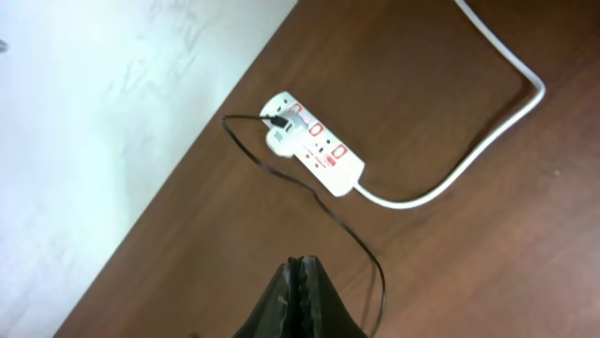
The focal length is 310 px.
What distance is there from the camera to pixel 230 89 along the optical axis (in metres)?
0.605

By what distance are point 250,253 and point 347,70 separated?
35.6 cm

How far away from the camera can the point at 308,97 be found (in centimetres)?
53.0

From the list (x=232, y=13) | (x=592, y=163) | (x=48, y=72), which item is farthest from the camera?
(x=232, y=13)

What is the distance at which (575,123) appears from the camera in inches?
14.24

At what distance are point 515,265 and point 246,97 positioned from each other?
499 mm

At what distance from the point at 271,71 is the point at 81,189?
40.0 centimetres

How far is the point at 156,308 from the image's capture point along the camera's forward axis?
0.627m

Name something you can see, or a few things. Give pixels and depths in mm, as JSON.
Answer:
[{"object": "socket", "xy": [316, 147], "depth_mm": 479}, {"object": "white wall", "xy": [113, 113], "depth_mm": 475}]

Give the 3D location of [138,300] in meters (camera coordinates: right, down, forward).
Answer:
(-0.344, 0.287, 0.654)

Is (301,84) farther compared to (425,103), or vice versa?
(301,84)

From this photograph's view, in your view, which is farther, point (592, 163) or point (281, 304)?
point (592, 163)

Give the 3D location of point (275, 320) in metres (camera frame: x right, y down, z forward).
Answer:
(-0.004, 0.030, 0.060)

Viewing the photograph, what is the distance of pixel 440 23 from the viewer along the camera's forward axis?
446mm

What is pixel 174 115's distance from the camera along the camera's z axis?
55.7cm

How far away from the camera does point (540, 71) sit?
38.3cm

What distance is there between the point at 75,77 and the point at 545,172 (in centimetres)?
61.5

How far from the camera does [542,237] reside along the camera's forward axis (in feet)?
1.187
